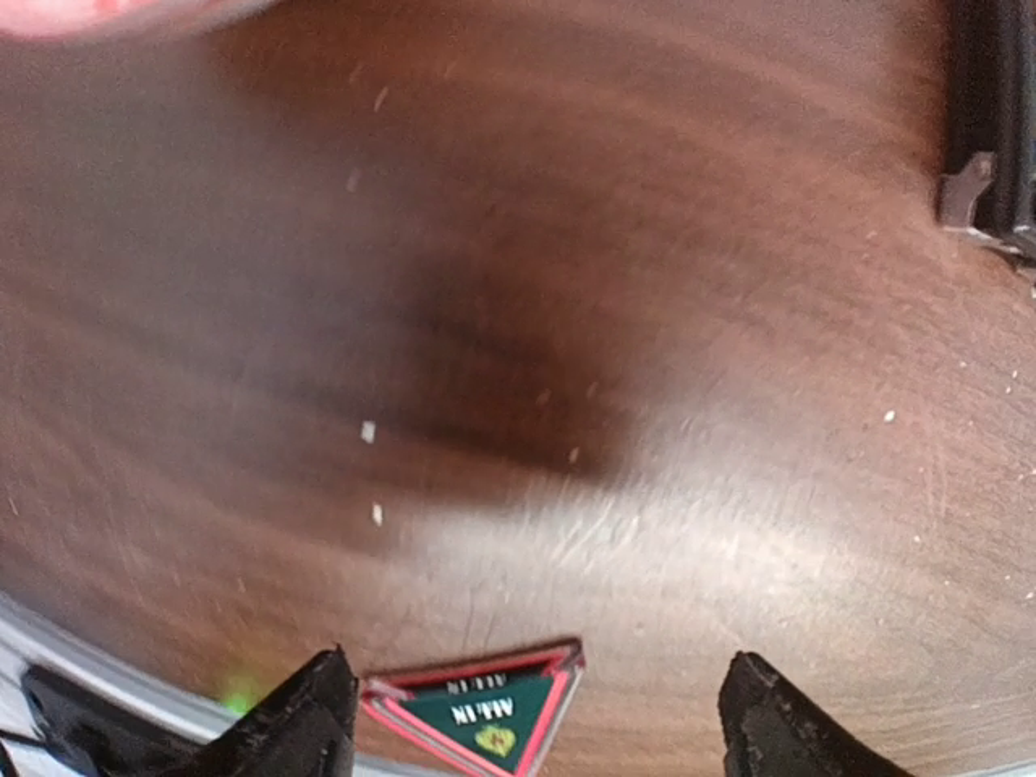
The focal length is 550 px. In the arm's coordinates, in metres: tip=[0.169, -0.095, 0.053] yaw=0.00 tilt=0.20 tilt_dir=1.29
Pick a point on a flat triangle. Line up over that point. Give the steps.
Flat triangle: pixel (488, 706)
Going straight down, the gripper lands at: (527, 563)
Error right in the image ≈ -0.012 m
Error up in the image ≈ -0.050 m
Image right, in the arm's axes = (cos(yaw), sin(yaw)) = (cos(0.00), sin(0.00)) = (1.000, 0.000)
Image up, in the arm's axes = (-sin(yaw), cos(yaw)) = (0.000, 1.000)
Move = error right · image right + error up · image up = -0.012 · (1.000, 0.000) + (-0.050) · (0.000, 1.000) = (-0.012, -0.050) m
New position = tip + move = (0.169, -0.095) + (-0.012, -0.050) = (0.157, -0.145) m
Distance to move = √((-0.012)² + (-0.050)²) = 0.051 m
Lined up to begin with (within 0.02 m)? 0.051 ≥ 0.02, so no
